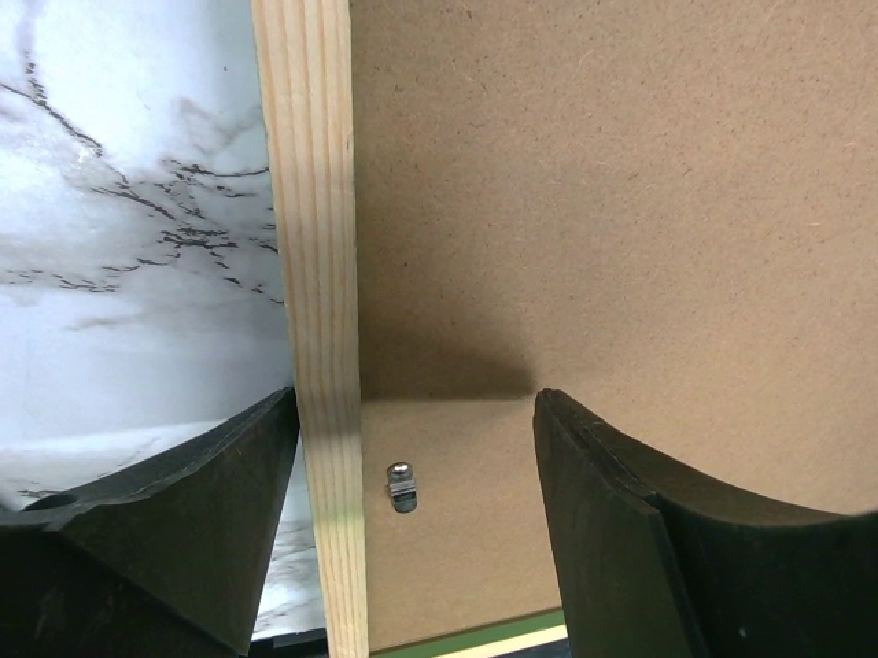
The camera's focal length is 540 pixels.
What's the approach-axis offset to the board seen at (618, 206) from the fingertips (inches)? Digits only.

1.1

Tell me if the tool tip is pointed at the board seen at (618, 206) with no more than 1.8 inches of miss.

No.

How far are the tips of the gripper jaws from the small metal clip seen at (401, 487) (inches)? Digits only.

1.5

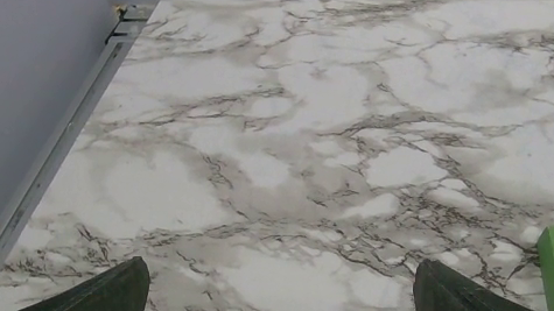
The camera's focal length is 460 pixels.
What's the approach-axis offset to the metal rail seen at (36, 182) from the fingertips (inches)? Digits only.

6.9

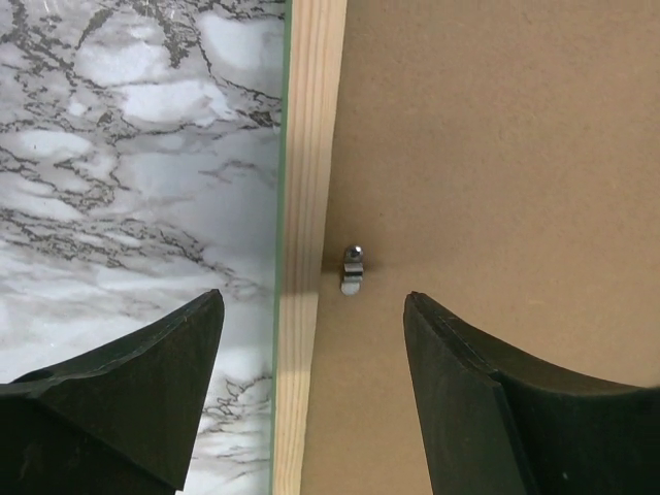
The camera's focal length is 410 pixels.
What's the approach-axis offset to the small metal clip seen at (352, 269) from the fingertips (inches)? Digits only.

0.8

